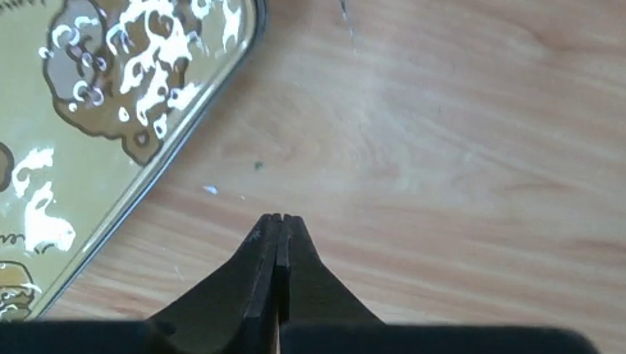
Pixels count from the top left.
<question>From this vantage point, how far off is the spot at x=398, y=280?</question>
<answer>~0.282 m</answer>
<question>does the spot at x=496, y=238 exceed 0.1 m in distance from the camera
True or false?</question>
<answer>True</answer>
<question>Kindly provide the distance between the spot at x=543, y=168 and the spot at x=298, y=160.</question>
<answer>~0.117 m</answer>
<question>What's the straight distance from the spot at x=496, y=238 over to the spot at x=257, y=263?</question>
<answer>~0.197 m</answer>
